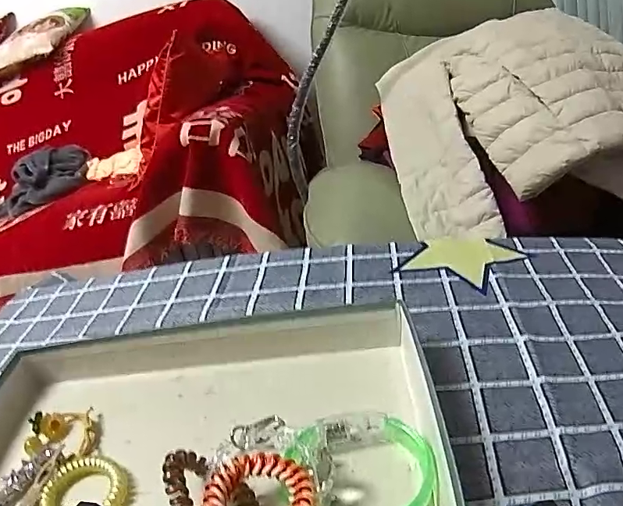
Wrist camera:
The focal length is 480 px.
What's the z-distance of the point at 40,77 from the camera? Tell me briefly.
About 58.6 in from the camera.
What's the z-distance of the point at 265,55 from the camera? Tell me briefly.
About 58.7 in from the camera.
What's the z-distance of the point at 240,65 from the camera? Tell me briefly.
About 56.8 in from the camera.
What's the z-distance of the point at 437,465 from the camera? Tell me briefly.
About 7.9 in from the camera.
What's the z-distance of the point at 537,347 from the camera? Tell me briefly.
About 11.4 in from the camera.
What's the z-distance of the point at 232,410 from the camera? Tell me briefly.
About 10.7 in from the camera.
From the camera, how far is the point at 496,486? Answer in a sentence.
It's 7.8 in away.
